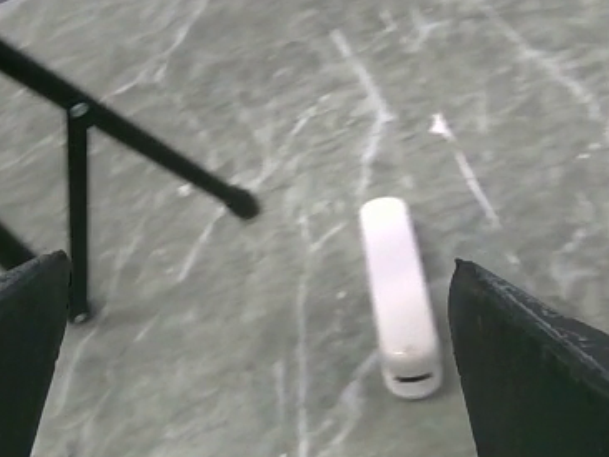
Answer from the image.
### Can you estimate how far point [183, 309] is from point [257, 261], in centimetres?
About 5.3 cm.

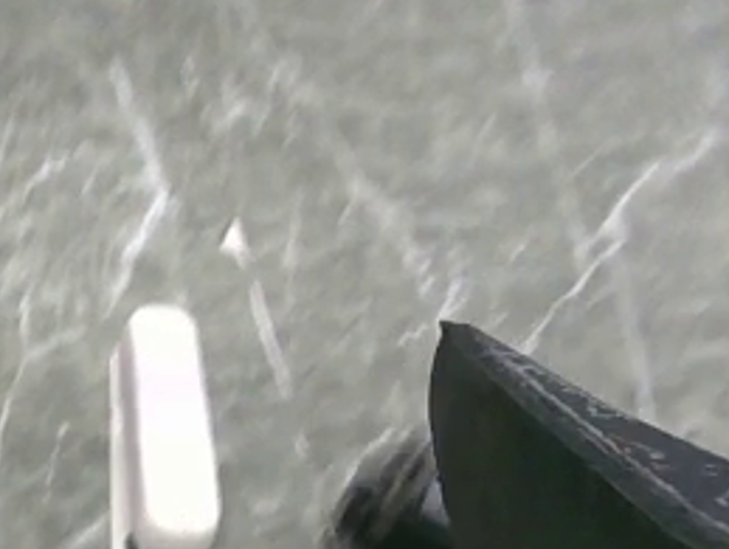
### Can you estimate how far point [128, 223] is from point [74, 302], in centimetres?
About 5.4 cm.

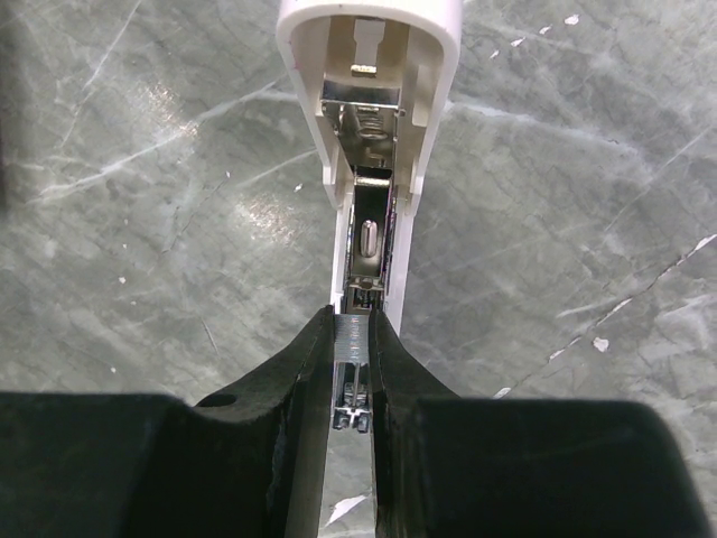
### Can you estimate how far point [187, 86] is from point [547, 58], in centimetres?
About 13.9 cm.

